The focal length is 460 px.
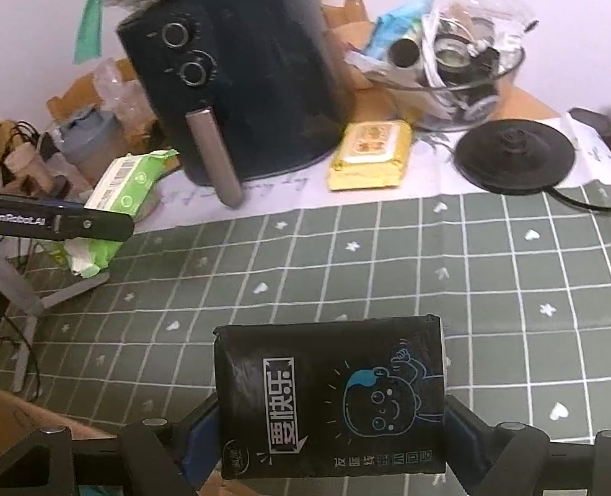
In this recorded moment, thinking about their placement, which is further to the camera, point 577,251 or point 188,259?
point 188,259

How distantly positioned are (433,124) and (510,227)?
0.673 feet

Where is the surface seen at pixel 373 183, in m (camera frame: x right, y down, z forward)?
(0.080, -0.077, 0.545)

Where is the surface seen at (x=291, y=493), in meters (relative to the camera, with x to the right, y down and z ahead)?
(-0.013, 0.192, 0.329)

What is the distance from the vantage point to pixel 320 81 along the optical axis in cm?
58.4

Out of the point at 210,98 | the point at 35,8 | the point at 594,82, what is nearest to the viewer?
the point at 210,98

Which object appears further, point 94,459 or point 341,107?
point 341,107

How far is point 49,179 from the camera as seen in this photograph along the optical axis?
618 millimetres

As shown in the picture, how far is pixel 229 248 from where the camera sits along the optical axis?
0.570m

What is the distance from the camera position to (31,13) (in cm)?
89.6

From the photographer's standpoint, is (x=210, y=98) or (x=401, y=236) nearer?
(x=401, y=236)

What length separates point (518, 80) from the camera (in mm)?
779

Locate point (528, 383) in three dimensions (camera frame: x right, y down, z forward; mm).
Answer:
(177, 106, 329)

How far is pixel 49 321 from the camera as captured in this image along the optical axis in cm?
59.4

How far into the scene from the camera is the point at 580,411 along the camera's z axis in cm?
29.6

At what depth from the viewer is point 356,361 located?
4.49 inches

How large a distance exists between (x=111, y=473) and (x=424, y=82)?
0.529 m

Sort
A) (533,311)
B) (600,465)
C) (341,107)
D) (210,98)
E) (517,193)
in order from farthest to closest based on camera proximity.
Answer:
(341,107), (210,98), (517,193), (533,311), (600,465)

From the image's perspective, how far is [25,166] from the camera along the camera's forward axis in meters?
0.579

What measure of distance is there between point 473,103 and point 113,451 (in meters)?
0.567

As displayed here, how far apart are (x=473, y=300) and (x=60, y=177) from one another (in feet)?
1.973

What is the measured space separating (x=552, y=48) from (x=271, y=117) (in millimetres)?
552

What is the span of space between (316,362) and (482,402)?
272mm
